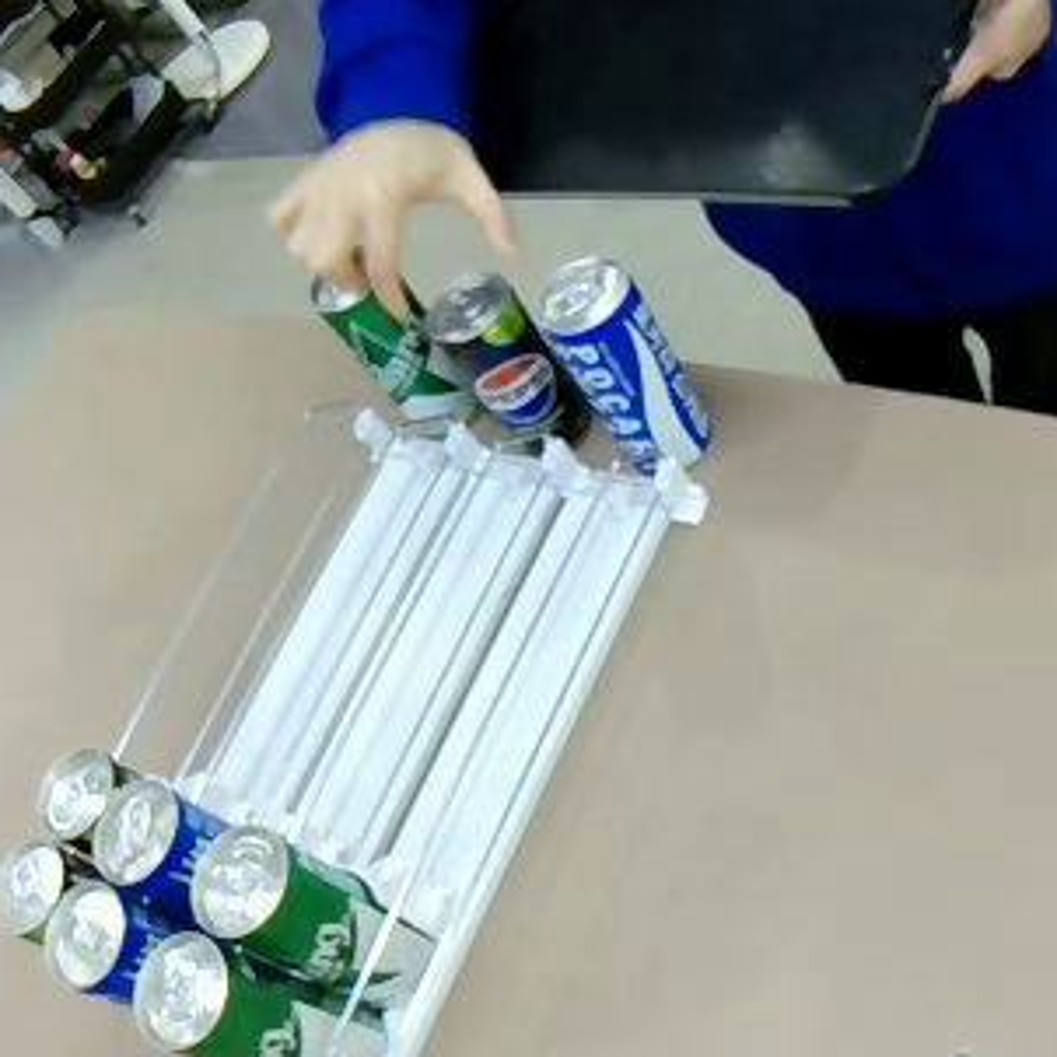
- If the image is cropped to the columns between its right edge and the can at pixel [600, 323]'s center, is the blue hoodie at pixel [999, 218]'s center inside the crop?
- Yes.
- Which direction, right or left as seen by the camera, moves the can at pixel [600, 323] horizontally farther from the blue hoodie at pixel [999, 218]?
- Left.
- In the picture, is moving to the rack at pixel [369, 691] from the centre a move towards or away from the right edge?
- Away from.
